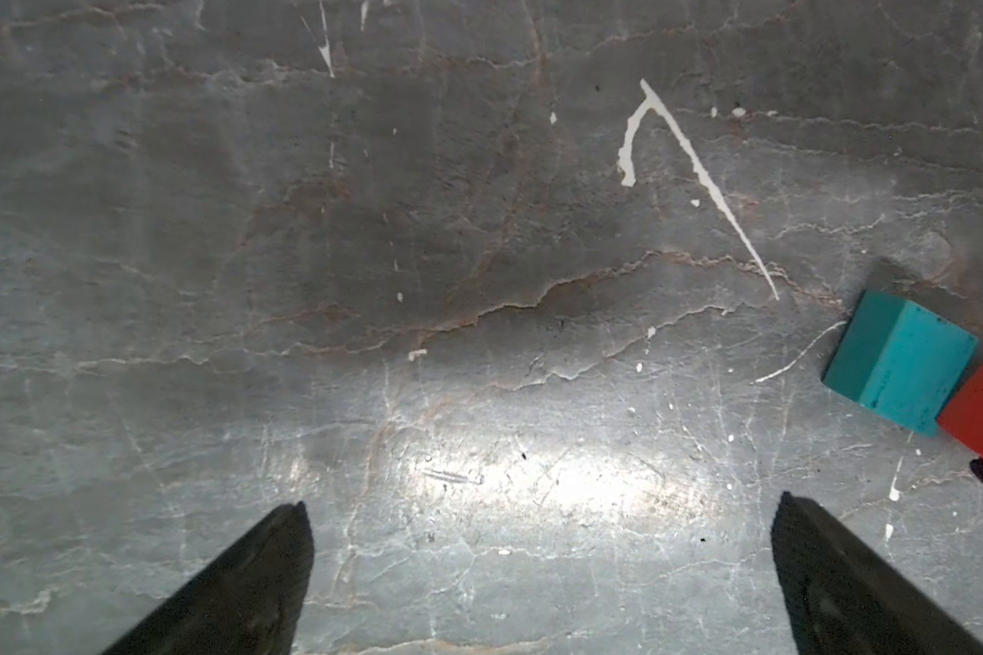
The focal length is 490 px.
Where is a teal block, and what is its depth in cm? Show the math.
Position in the image: (903, 355)
Edge pixels: (875, 412), (925, 308)
Apparent span = √((925 − 875)² + (412 − 308)²) = 115 px
True span ≈ 3.0 cm
Depth = focal length × true span ÷ apparent span = 490 × 3.0 ÷ 115 = 12.8 cm
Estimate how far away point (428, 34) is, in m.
0.11
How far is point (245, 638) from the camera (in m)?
0.08
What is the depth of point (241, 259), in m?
0.11
